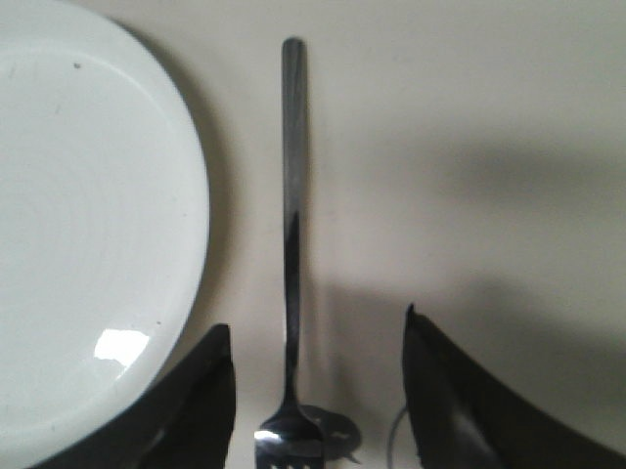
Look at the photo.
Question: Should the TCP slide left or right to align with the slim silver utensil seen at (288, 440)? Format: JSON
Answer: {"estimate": "left"}

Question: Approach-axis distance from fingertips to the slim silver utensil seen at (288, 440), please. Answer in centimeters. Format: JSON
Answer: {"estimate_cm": 3.2}

